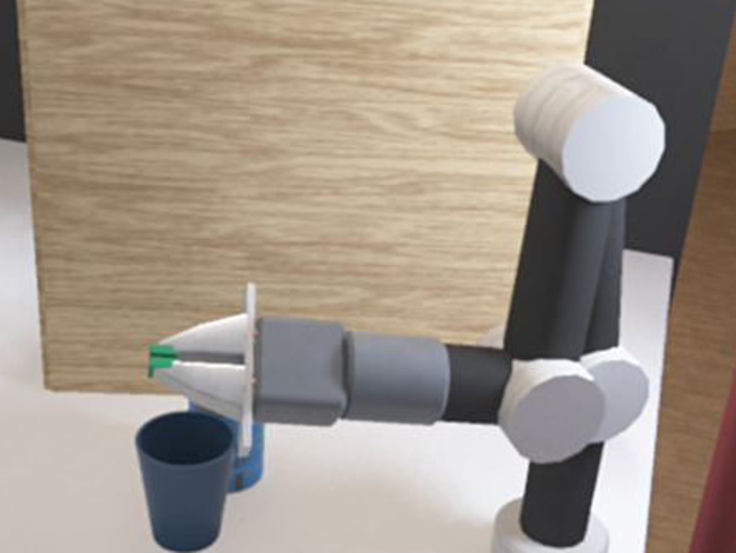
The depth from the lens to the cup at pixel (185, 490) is 82 centimeters.
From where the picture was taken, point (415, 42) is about 92 centimeters away.
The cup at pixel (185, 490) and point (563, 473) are 29 centimeters apart.
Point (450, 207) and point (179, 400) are 33 centimeters apart.
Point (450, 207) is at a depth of 99 centimeters.
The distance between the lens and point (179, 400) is 106 centimeters.
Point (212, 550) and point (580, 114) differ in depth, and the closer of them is point (580, 114).
